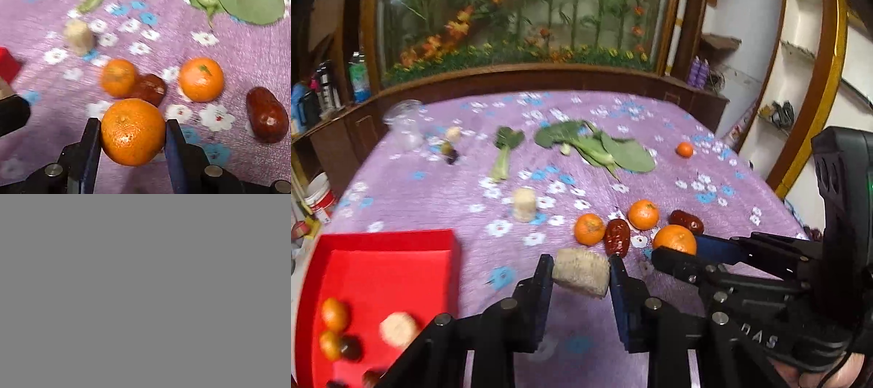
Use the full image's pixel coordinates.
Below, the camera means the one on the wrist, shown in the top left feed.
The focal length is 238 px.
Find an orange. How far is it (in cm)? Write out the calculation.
Position in the image: (132, 131)
Endpoints: (101, 132), (165, 132)
Size in the image = 165 - 101 = 64 px
Actual size: about 3.0 cm
Distance = focal length * actual size / size in the image = 238 * 3.0 / 64 = 11.2 cm
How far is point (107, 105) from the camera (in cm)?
20.6
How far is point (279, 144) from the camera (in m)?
0.148
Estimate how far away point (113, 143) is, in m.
0.105
